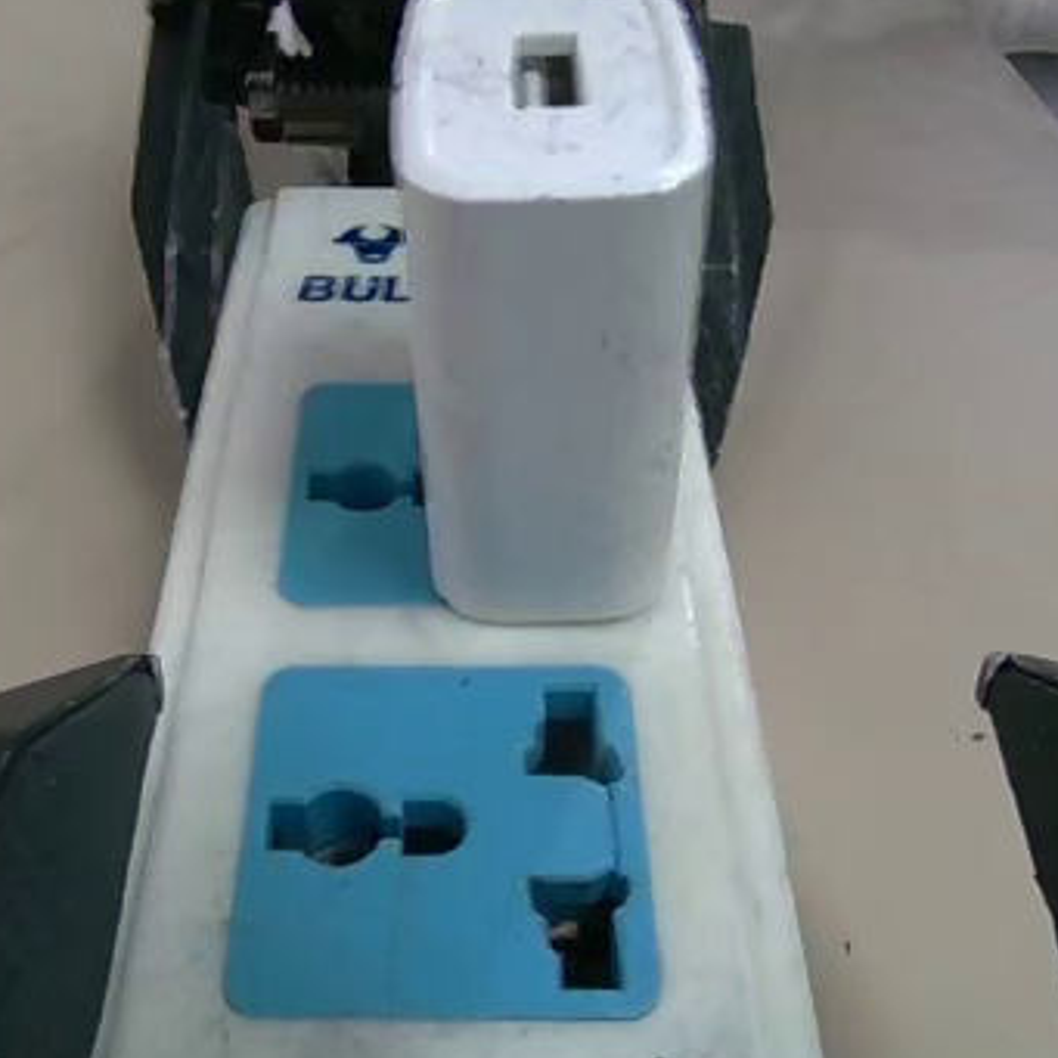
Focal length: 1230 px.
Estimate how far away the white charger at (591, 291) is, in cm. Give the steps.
True size ≈ 2.2 cm
Edge pixels: (411, 291), (699, 291)
Size in pixels = 699 − 411 = 288 px
Depth = focal length × true size ÷ size in pixels = 1230 × 2.2 ÷ 288 = 9.4 cm
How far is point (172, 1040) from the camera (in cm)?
9.2
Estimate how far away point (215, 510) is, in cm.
12.9
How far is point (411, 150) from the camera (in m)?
0.090
